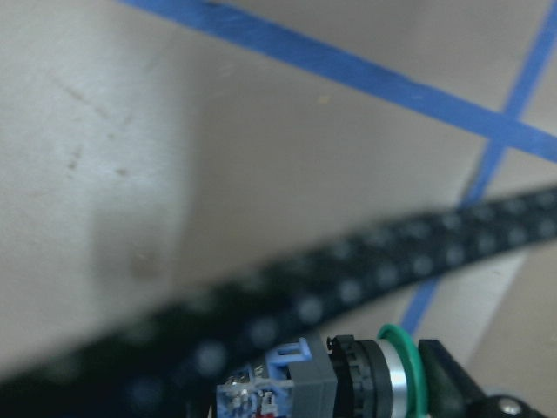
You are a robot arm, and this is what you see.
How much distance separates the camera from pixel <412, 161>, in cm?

15.7 centimeters

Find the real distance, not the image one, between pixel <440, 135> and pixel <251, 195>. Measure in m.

0.076 meters

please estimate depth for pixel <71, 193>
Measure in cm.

13.5 centimeters

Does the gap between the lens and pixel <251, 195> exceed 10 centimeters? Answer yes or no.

yes

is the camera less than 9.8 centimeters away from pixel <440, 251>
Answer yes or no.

no

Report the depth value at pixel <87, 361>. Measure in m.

0.143 meters

